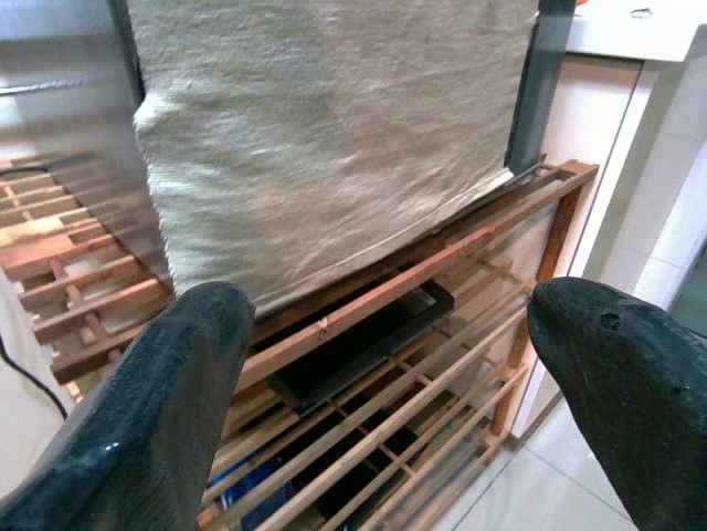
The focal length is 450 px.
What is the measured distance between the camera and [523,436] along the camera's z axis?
94.4 centimetres

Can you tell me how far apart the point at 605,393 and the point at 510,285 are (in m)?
0.666

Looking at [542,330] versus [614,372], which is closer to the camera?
[614,372]

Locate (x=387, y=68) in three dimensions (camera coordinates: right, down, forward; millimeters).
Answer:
(20, -114, 265)

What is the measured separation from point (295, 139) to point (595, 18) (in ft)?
1.544

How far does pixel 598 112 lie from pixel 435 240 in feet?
1.079

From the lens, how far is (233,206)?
231mm

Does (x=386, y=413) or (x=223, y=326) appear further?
(x=386, y=413)

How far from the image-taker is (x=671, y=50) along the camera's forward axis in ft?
1.563

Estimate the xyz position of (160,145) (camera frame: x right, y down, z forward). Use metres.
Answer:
(-0.090, -0.052, 0.205)

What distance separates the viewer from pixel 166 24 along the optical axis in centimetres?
18.4

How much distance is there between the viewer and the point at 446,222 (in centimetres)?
38.9

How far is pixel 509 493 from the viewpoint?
852mm

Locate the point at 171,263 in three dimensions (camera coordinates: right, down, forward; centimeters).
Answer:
(-9.5, 0.3, 23.0)

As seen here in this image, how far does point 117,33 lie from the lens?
204 millimetres

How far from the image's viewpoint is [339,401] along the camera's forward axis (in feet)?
1.577

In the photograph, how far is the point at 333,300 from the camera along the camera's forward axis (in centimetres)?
33.4

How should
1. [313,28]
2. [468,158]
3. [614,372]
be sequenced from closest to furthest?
1. [614,372]
2. [313,28]
3. [468,158]

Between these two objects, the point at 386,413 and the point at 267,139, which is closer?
the point at 267,139

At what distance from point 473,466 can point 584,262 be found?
0.487 metres

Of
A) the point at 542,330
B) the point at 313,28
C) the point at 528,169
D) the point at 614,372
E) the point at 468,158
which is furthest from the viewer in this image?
the point at 528,169

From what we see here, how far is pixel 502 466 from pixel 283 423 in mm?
635
